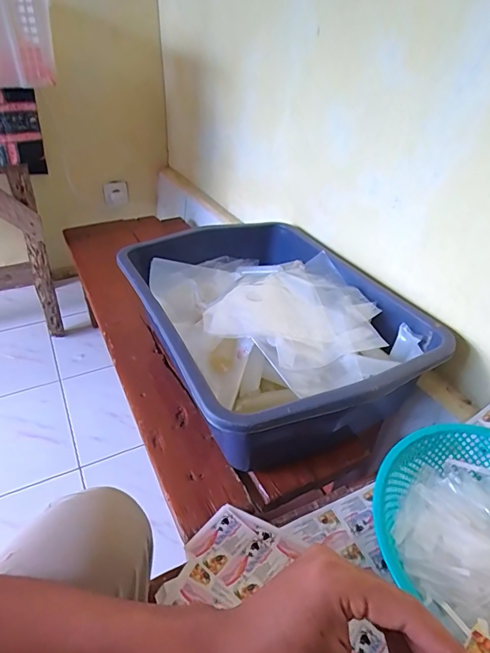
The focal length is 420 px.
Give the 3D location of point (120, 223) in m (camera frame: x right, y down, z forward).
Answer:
(-0.374, -0.309, 1.269)

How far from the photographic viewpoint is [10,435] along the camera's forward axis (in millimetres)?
959

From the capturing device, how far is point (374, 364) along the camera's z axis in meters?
0.58

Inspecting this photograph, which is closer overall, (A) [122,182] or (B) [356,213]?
(B) [356,213]

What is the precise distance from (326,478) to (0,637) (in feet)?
1.32

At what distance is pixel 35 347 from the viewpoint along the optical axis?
1193 millimetres

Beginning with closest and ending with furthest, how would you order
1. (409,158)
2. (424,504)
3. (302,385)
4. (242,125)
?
(424,504) → (302,385) → (409,158) → (242,125)

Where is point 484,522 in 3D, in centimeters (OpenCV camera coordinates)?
(24.1, 19.7, 42.4)

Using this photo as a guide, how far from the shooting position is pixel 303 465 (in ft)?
1.84

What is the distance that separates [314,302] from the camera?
0.70 metres

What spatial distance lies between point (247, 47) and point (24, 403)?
3.179ft

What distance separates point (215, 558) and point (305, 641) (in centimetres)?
26.2

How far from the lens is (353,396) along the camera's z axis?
48.0 centimetres

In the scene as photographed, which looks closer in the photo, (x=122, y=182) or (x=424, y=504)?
(x=424, y=504)

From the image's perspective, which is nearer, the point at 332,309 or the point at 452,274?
the point at 452,274

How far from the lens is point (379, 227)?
0.70m

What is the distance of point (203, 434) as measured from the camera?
1.985ft

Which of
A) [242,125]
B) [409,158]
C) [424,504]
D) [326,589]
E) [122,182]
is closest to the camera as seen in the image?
[326,589]

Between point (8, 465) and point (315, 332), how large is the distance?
28.55 inches

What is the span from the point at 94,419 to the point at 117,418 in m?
0.05

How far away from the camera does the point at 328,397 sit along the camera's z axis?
1.549 feet

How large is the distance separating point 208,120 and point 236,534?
1046 millimetres

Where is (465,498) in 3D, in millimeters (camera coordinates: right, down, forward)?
(230, 180, 441)
